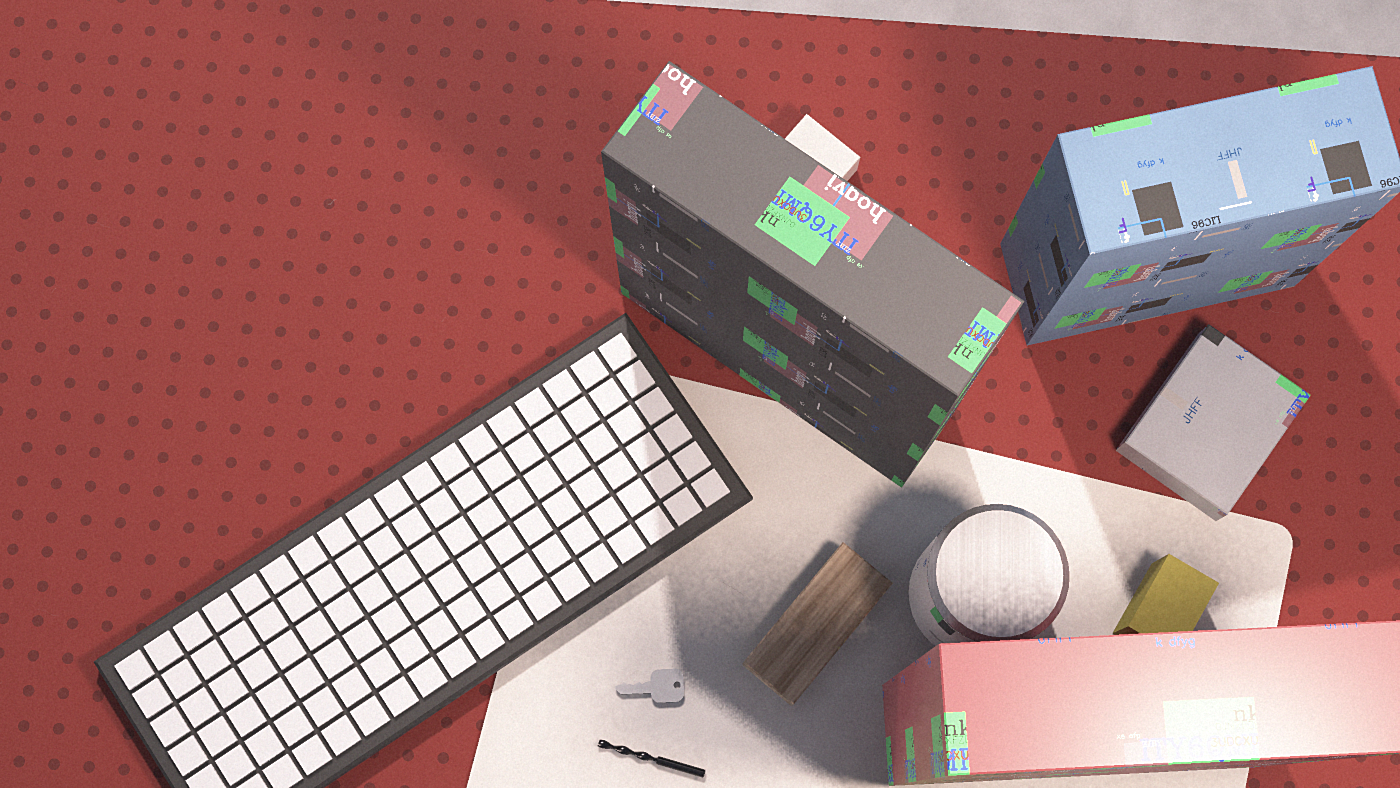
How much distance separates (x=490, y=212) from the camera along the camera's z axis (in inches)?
50.13

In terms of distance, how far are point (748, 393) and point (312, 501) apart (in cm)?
25.8

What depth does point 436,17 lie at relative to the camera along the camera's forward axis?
1297mm

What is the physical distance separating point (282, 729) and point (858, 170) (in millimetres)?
462

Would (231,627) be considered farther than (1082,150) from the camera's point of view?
Yes

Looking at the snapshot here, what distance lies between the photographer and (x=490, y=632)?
1207 millimetres

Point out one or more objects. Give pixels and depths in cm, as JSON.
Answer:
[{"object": "block", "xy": [1167, 599], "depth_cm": 118.1}]

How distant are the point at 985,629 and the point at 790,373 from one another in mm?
171

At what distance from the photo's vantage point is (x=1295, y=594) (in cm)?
123.0

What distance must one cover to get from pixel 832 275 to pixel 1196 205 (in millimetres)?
202

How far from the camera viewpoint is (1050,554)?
1122 mm

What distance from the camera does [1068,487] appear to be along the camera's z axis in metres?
1.240

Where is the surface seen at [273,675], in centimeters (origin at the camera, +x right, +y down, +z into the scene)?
(-23.7, 15.7, 120.4)

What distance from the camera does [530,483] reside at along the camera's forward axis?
122.3 cm

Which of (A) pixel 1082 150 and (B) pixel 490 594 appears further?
(B) pixel 490 594

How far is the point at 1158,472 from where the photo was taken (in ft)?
4.020

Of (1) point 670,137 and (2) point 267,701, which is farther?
(2) point 267,701

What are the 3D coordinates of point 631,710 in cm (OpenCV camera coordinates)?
(-3.9, 17.8, 121.5)
